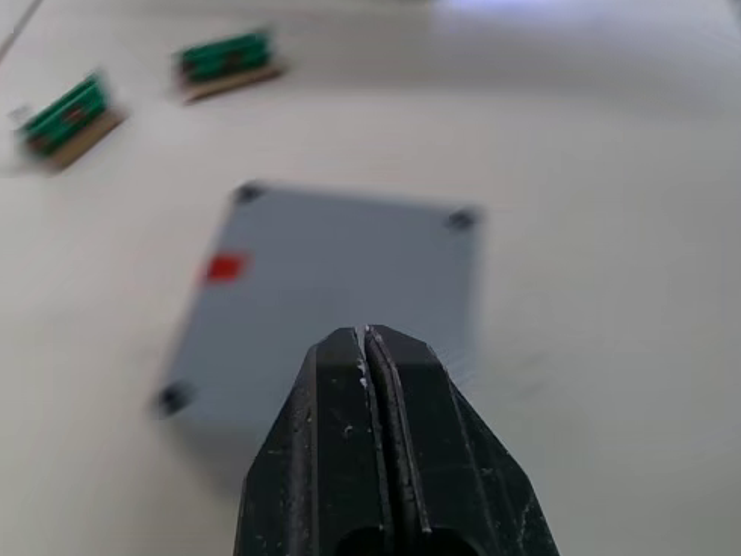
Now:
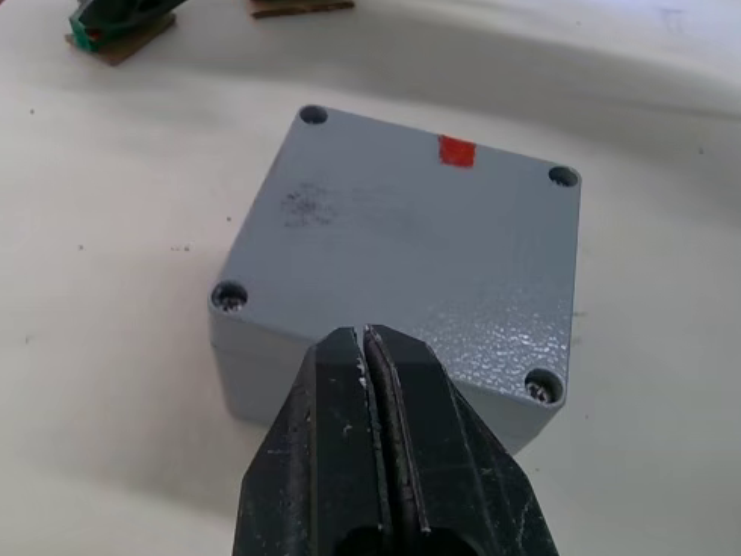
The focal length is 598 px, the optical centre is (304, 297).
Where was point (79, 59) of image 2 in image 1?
[34, 166]
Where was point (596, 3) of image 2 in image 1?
[513, 32]
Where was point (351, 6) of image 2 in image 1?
[277, 76]
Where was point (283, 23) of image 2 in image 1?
[216, 103]
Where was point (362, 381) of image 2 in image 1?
on the gripper
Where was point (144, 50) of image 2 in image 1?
[91, 151]
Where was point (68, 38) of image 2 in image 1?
[23, 150]
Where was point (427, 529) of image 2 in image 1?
on the gripper
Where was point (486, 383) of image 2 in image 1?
hidden
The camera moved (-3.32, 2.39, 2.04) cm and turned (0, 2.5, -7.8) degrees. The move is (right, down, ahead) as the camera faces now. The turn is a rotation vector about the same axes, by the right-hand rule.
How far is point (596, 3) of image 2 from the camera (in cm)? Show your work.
Match in image 1: (513, 32)
Lens distortion: small
Without the rotation = (513, 32) rotated by (0, -2.5, 7.8) degrees = (517, 65)
Parallax in x = 517 - 596 = -79 px
Pixels from centre = 517 - 304 = 213 px
Depth = (focal length * move right - pixels from centre * move ahead) / parallax = (598 * (-3.32) - 213 * 2.04) / (-79) = (-1985.36 - 434.52) / (-79) = -2419.88 / (-79) = 30.6 cm
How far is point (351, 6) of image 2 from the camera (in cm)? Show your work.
Match in image 1: (277, 76)
Lens distortion: small
Without the rotation = (277, 76) rotated by (0, -2.5, 7.8) degrees = (281, 72)
Parallax in x = 281 - 351 = -70 px
Pixels from centre = 281 - 304 = -23 px
Depth = (focal length * move right - pixels from centre * move ahead) / parallax = (598 * (-3.32) - (-23) * 2.04) / (-70) = (-1985.36 - (-46.92)) / (-70) = -1938.44 / (-70) = 27.7 cm
